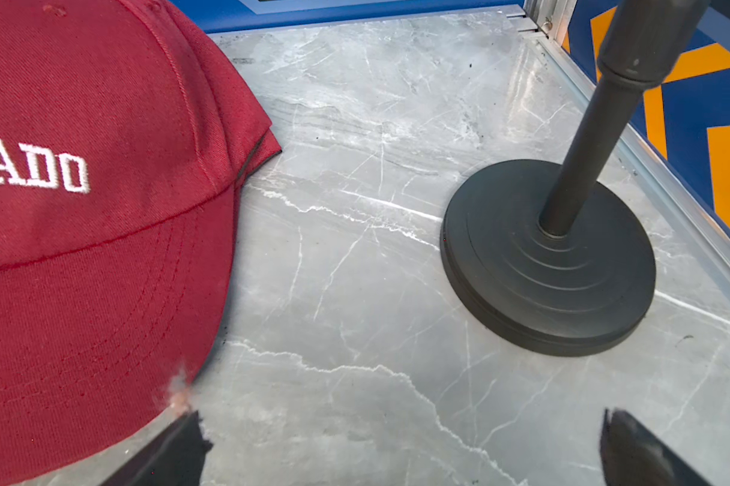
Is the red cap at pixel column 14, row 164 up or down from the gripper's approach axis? up
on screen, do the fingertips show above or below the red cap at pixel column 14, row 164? below
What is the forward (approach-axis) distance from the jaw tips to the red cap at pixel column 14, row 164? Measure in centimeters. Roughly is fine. 8 cm
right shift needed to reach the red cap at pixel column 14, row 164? no
